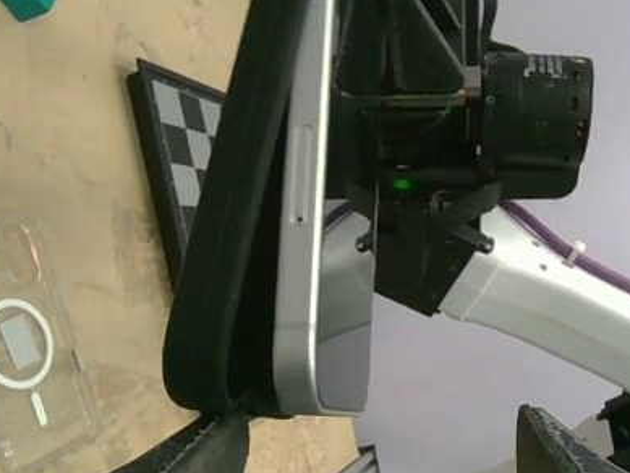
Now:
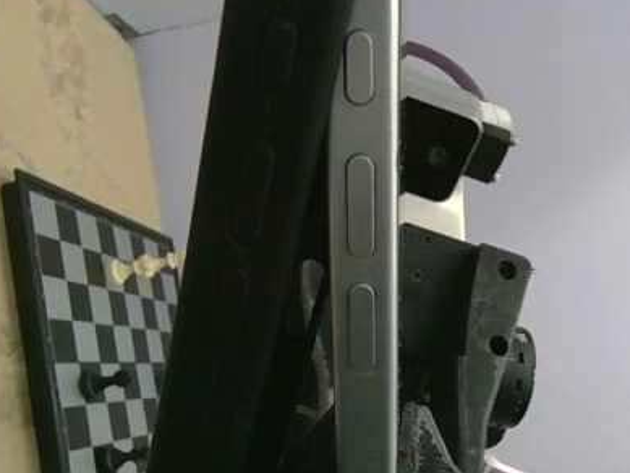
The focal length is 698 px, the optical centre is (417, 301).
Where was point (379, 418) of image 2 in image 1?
moved
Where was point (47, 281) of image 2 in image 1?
[176, 168]
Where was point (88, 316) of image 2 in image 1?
hidden
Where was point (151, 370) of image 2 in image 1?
hidden
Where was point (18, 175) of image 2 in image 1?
[140, 65]
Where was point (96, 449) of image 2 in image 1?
hidden
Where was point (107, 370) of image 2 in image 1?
hidden
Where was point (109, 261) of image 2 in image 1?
hidden
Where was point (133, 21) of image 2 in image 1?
out of view
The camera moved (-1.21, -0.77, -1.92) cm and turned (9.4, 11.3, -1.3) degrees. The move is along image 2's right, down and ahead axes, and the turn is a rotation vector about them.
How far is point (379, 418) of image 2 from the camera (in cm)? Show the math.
In image 1: it moved, so can't triangulate
Estimated depth ≈ 9.1 cm
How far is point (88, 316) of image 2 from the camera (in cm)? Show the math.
In image 1: hidden, so can't triangulate
Estimated depth ≈ 61.9 cm
